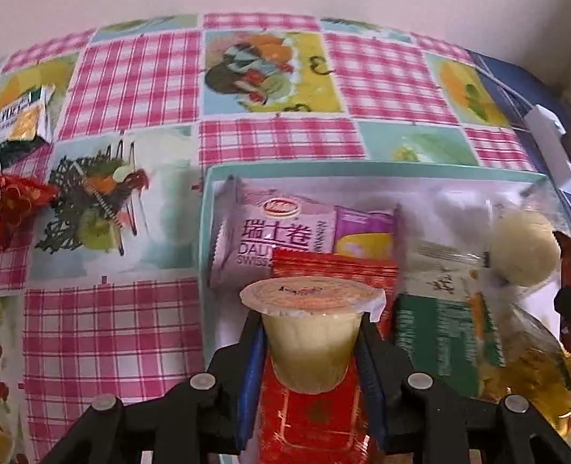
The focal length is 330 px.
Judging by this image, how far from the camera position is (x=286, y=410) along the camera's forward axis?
130 millimetres

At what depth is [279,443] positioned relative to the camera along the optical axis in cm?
12.6

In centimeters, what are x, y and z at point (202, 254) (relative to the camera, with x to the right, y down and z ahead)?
(-4.1, 1.1, 15.7)

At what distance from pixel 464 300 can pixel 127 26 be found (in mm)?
390

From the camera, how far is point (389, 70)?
0.975ft

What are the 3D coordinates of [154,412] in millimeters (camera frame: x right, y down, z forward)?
(-34, 45, 69)

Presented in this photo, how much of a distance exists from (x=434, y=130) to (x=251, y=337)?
25.9 centimetres

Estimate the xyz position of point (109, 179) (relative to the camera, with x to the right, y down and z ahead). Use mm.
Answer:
(-122, -36, 202)

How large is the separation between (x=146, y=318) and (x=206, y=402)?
0.372 ft

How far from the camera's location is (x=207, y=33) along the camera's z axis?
273mm

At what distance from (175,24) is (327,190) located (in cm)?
24.4

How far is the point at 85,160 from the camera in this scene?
0.207 meters

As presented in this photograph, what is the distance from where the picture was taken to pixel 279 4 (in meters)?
0.303

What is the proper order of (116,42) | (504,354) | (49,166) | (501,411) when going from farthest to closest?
(116,42) > (49,166) > (504,354) > (501,411)

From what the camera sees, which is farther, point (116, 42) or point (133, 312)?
point (116, 42)

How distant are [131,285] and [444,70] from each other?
1.254 feet

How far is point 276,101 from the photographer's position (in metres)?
0.253

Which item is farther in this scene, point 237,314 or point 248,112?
point 248,112

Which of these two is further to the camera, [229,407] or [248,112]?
[248,112]

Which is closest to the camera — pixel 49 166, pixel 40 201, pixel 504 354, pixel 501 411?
pixel 501 411

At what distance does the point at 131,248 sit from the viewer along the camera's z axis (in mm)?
183

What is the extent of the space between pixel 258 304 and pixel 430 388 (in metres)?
0.059

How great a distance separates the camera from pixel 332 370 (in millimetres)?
103
